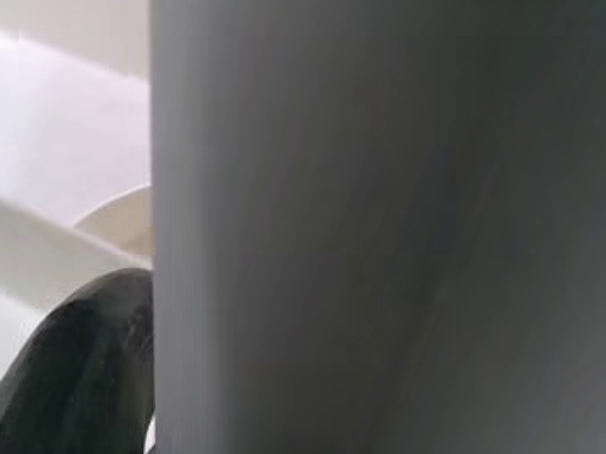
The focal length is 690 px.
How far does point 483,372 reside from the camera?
0.061m

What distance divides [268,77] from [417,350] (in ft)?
0.087

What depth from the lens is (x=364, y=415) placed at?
0.204ft

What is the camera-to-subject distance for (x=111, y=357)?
67 millimetres

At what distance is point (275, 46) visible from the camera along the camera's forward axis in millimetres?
54

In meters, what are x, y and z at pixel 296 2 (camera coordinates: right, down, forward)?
(-0.001, -0.018, 0.054)

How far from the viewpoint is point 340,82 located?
0.057 metres

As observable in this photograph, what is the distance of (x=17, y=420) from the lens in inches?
2.40

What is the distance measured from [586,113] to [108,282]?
0.165 feet

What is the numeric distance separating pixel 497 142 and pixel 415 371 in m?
0.021

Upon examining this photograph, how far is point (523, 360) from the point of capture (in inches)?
2.44

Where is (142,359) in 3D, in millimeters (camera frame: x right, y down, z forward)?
(-16, 13, 69)

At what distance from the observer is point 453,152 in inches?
2.26

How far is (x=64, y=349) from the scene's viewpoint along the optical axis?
0.068 meters

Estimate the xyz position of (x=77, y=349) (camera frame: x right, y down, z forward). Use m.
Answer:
(-0.022, 0.012, 0.067)
